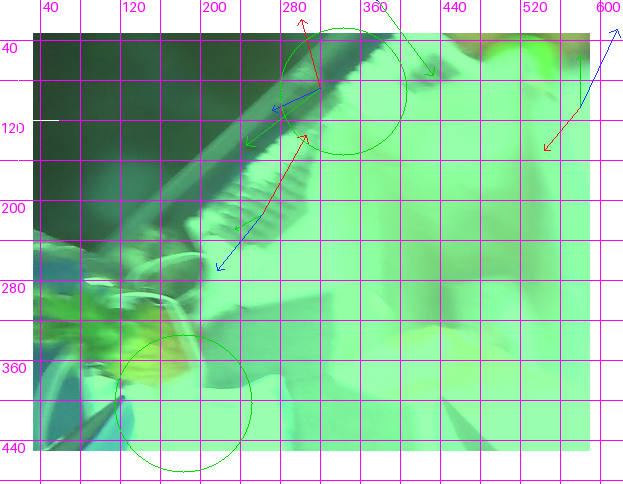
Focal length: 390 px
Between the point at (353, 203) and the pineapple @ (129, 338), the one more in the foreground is the point at (353, 203).
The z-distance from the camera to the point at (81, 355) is 45.0 centimeters.
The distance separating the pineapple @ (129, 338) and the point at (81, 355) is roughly 5.3 centimeters.
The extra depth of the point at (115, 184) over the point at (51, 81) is 9.1 centimeters.
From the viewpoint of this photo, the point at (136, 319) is 47.8 centimeters away.
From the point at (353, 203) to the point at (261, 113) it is 25.0 centimeters.
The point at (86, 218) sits 42.0 centimeters from the camera.
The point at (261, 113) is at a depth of 43.7 centimeters.
